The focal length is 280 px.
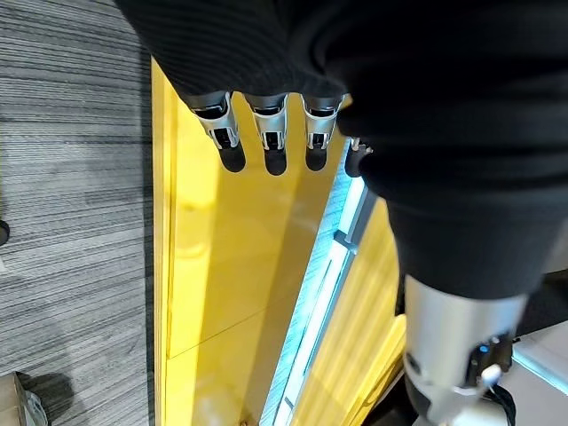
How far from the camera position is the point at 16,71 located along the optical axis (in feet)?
1.147

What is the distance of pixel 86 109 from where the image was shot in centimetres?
41.5

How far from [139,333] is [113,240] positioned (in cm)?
26.5

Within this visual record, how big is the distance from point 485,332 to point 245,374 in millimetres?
800

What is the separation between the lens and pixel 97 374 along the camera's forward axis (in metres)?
0.625

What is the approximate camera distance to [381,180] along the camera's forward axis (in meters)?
0.060

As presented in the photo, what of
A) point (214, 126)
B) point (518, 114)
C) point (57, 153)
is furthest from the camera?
point (57, 153)

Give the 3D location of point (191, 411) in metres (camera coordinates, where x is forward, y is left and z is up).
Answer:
(0.651, 0.231, -0.426)

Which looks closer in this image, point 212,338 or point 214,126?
point 214,126

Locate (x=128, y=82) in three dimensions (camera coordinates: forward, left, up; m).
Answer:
(0.437, 0.254, 0.229)

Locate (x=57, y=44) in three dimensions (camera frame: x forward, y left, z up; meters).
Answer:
(0.365, 0.309, 0.245)

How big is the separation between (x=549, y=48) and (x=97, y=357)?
31.00 inches

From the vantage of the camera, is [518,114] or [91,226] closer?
[518,114]

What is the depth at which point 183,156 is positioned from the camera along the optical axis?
1.204 feet

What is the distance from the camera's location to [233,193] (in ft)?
1.474

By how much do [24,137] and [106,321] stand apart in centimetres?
37.9

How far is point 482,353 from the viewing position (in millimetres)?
70

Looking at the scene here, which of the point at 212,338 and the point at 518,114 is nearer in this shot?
the point at 518,114

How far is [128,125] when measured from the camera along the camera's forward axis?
18.13 inches

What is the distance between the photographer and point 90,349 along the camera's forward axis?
22.99 inches

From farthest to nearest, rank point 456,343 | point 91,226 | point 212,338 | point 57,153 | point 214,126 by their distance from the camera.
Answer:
point 212,338 > point 91,226 > point 57,153 > point 214,126 > point 456,343

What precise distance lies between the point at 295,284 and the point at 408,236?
0.677 meters

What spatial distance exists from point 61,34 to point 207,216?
0.302m
